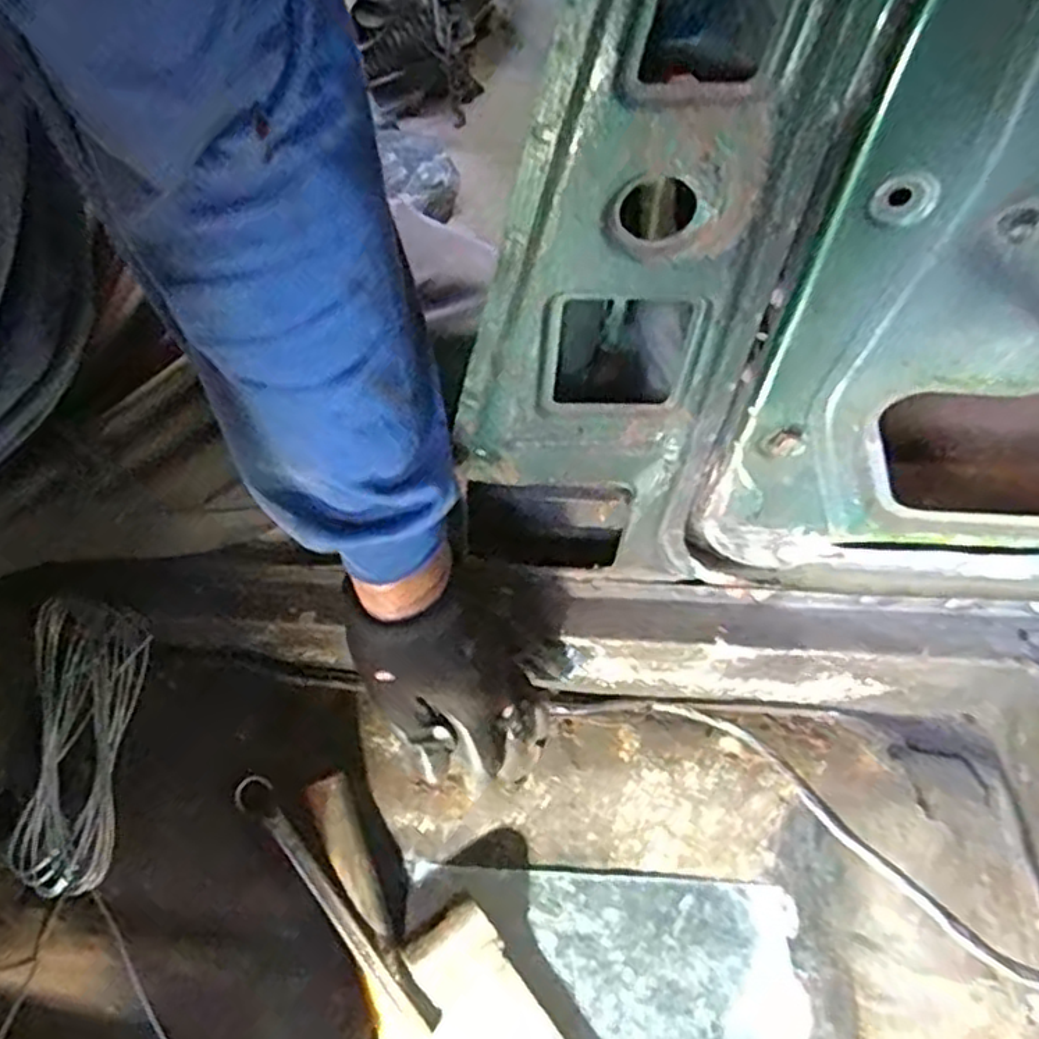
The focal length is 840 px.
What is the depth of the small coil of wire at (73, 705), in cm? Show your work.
Opposite edges: (97, 604), (54, 900)
Real span ≈ 20.6 cm
Span in pixels = √((97 - 54)² + (900 - 604)²) = 299 px
Distance = focal length · real span / span in pixels = 840 · 20.6 / 299 = 57.9 cm
